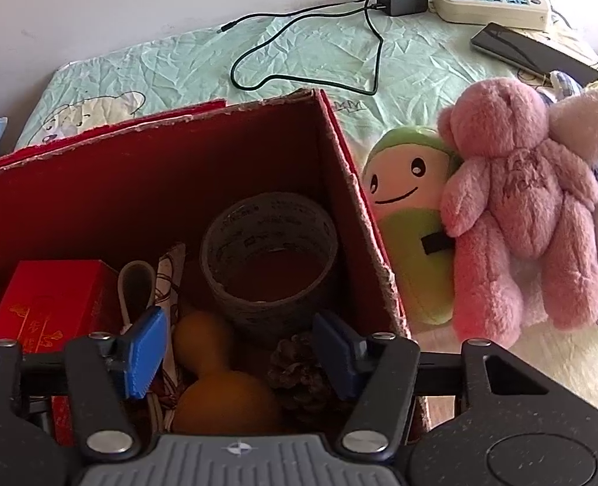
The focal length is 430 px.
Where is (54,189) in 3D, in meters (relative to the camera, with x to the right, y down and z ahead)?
(-0.150, -0.031, 0.237)

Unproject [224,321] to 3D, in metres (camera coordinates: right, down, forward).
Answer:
(-0.043, 0.047, 0.252)

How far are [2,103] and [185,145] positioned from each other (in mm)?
568

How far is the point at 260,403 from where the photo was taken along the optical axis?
204 mm

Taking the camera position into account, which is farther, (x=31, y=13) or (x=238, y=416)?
(x=31, y=13)

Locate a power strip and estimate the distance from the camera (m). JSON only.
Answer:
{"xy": [491, 0], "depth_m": 0.466}

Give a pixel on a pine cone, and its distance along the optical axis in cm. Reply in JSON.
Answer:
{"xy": [301, 377], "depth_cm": 21.8}

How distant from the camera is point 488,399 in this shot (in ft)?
0.226

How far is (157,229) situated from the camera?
282 mm

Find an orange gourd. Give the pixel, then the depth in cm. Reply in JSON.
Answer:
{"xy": [226, 385], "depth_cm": 20.8}

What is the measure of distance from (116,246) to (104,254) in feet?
0.048

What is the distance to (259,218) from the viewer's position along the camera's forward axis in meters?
0.283

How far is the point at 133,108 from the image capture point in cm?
45.1

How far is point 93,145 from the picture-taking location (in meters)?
0.219

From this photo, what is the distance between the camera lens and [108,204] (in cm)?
25.6

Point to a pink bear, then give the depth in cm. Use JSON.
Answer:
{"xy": [526, 198], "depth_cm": 20.6}

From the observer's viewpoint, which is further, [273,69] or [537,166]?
[273,69]

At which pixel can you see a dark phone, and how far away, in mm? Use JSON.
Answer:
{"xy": [532, 52], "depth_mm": 429}

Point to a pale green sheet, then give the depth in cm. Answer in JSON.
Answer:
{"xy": [299, 64], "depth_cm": 46.6}

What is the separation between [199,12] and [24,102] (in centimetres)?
32.9

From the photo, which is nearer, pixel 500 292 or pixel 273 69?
pixel 500 292

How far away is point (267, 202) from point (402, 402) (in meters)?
0.215

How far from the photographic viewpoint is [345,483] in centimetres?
5.2
